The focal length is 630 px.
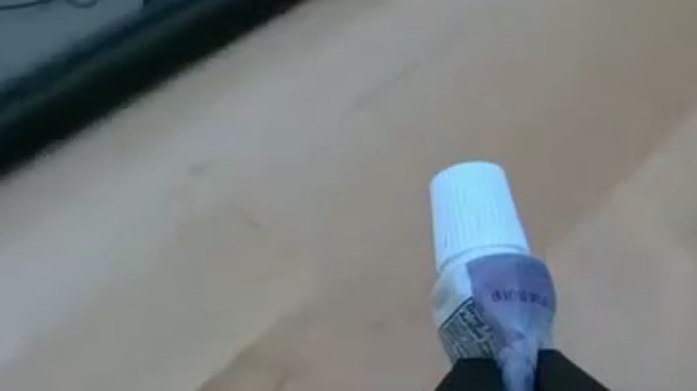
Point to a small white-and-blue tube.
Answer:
[492,285]

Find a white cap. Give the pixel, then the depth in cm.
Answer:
(471, 213), 11.7 cm

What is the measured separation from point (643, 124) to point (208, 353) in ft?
0.534

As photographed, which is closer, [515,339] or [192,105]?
[515,339]

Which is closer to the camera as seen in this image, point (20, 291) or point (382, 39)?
point (20, 291)

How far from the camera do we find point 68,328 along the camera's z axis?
0.191m

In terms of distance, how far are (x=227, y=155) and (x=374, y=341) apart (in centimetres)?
8.5

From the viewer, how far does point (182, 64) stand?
252 millimetres

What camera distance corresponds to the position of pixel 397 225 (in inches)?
7.82

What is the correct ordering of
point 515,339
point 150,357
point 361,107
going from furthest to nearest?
point 361,107 → point 150,357 → point 515,339

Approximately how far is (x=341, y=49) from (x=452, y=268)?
0.157m

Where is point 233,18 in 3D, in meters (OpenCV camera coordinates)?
(-0.043, -0.068, 0.262)

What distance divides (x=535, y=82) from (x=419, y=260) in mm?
88

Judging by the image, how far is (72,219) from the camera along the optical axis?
0.702ft

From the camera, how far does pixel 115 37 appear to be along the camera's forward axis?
247mm

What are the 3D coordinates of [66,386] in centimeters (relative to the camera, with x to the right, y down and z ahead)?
(-7.6, 5.2, 18.1)

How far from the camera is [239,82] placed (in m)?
0.244

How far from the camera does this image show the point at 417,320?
17.9 centimetres

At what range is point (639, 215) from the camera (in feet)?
0.624
